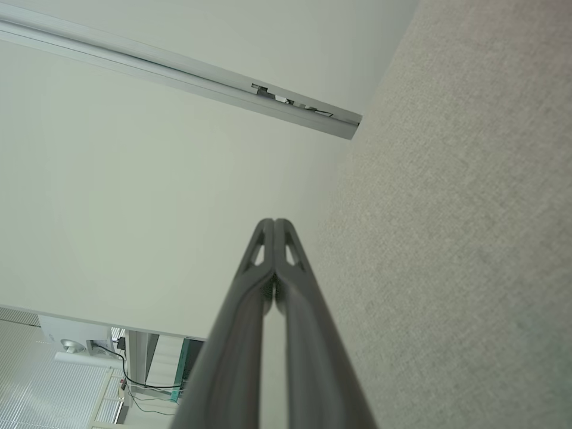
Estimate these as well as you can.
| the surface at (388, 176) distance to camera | 11 inches. |
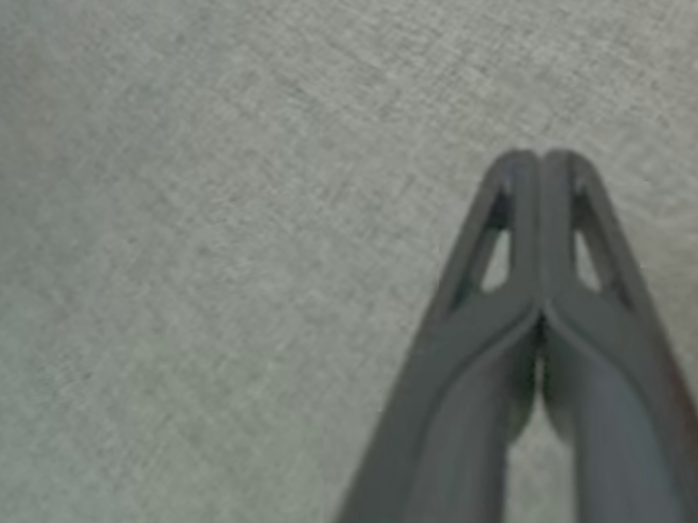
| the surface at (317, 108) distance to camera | 7 inches. |
